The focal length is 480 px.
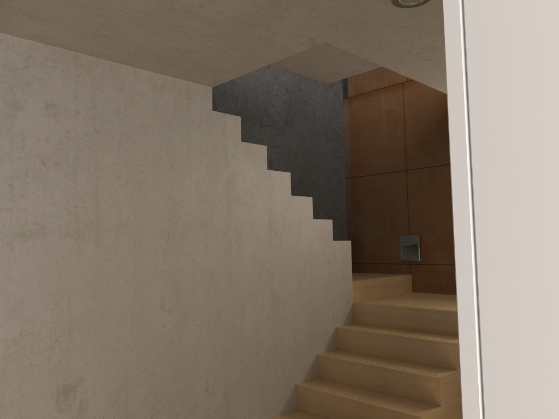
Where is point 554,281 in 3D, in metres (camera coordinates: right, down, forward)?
(0.24, 0.06, 0.42)

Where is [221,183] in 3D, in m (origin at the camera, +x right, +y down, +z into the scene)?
(-0.40, -0.18, 3.30)

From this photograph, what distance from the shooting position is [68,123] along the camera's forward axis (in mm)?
2596

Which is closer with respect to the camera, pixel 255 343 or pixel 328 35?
pixel 328 35

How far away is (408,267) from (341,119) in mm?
1860

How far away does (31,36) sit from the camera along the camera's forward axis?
2444 mm

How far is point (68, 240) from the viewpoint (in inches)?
101

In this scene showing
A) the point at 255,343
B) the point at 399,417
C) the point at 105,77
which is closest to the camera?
the point at 105,77

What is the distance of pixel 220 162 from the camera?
3.31 m

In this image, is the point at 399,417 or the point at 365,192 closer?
the point at 399,417

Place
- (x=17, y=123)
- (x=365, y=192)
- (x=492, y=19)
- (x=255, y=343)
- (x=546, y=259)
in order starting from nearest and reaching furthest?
(x=546, y=259)
(x=492, y=19)
(x=17, y=123)
(x=255, y=343)
(x=365, y=192)

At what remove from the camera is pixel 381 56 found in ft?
9.22

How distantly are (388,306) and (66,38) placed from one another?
3.00 m

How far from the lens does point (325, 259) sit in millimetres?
4016

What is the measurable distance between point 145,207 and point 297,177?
2370 millimetres

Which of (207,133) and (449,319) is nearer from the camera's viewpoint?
(207,133)

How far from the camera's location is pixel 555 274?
416 mm

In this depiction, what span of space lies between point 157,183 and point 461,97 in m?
2.64

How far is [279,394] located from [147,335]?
1.22 meters

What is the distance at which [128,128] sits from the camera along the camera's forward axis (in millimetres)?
2839

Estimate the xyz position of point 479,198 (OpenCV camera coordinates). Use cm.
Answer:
(19, -1, 46)

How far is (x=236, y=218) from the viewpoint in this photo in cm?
337

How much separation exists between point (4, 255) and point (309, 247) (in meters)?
2.21
